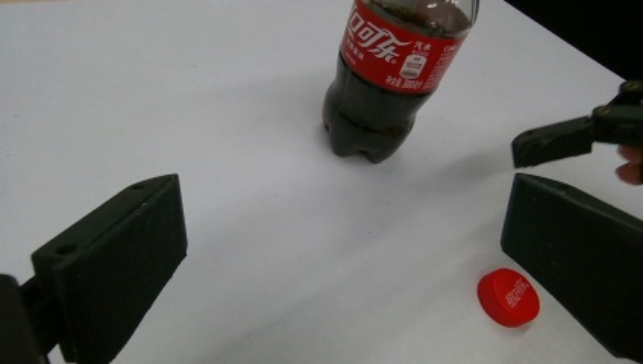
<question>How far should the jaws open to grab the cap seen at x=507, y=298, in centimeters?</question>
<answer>3 cm</answer>
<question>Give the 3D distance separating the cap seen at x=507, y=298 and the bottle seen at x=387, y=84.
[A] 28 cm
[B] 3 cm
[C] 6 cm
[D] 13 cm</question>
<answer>D</answer>
